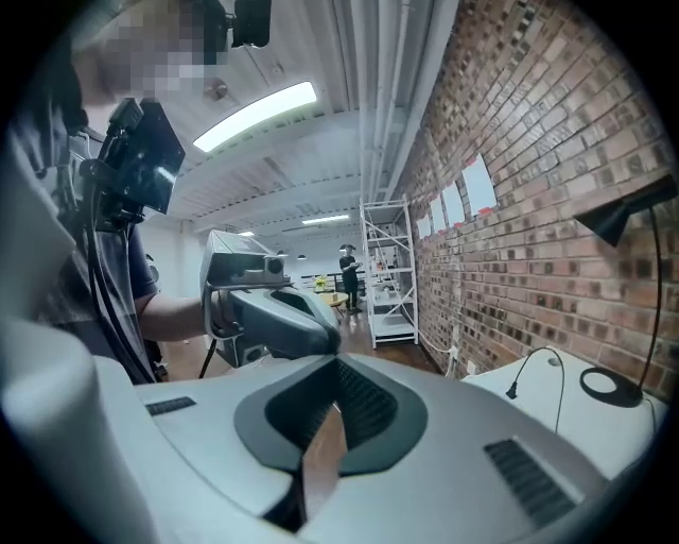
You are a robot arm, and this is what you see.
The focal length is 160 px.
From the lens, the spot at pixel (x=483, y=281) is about 73 centimetres away.
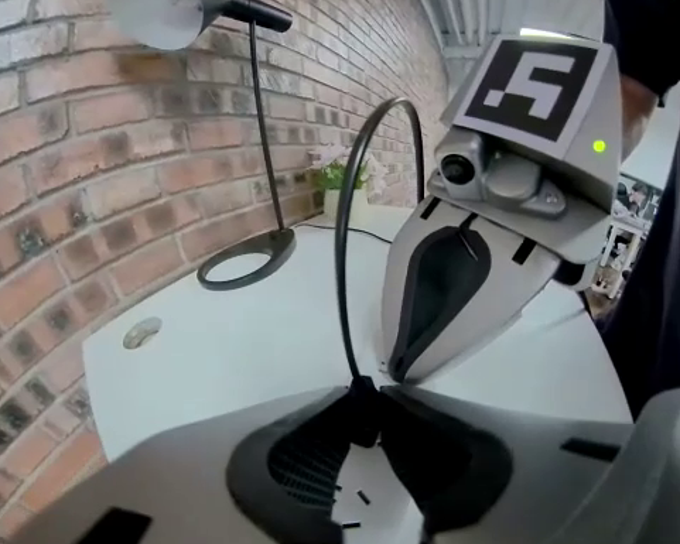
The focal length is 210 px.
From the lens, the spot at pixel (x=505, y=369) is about 14 centimetres away.
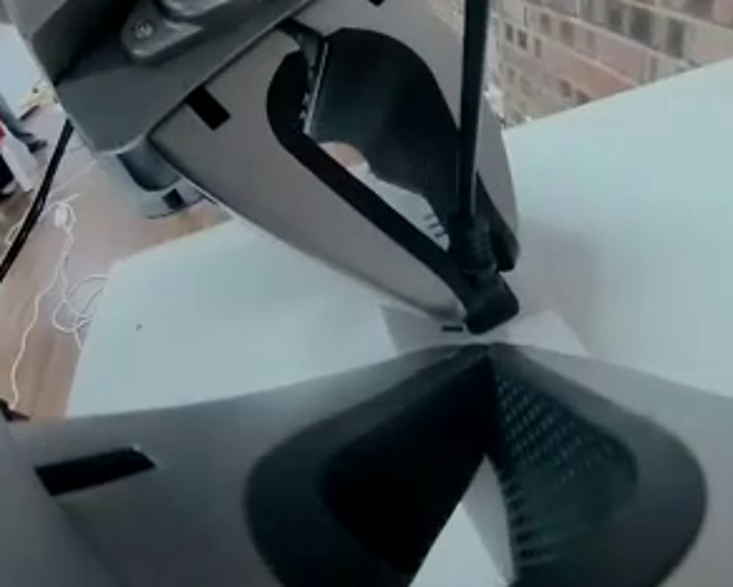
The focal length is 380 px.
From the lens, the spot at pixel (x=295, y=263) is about 22 centimetres away.
